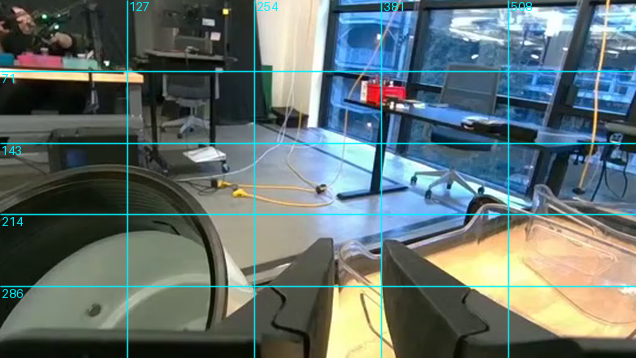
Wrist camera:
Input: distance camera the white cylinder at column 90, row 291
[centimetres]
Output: It's about 16.0cm away.
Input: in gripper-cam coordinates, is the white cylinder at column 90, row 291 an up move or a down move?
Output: Down in the wrist-cam view.
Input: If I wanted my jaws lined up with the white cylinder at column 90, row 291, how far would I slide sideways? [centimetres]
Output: Roughly 10.6cm to the left.
